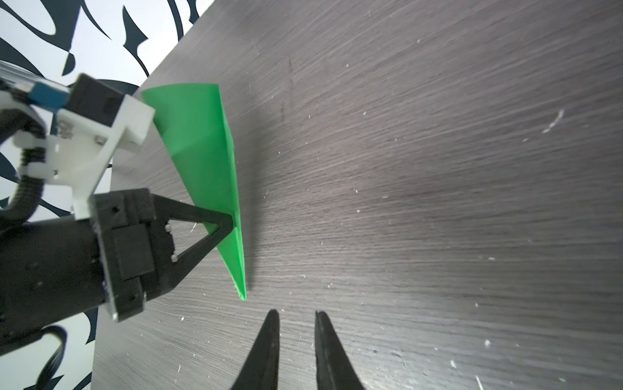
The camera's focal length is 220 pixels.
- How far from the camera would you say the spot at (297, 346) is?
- 0.182 m.
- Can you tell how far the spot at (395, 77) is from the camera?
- 0.161 m.
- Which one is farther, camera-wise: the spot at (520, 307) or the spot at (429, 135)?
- The spot at (429, 135).
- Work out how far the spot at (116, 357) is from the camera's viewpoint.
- 0.418 m.
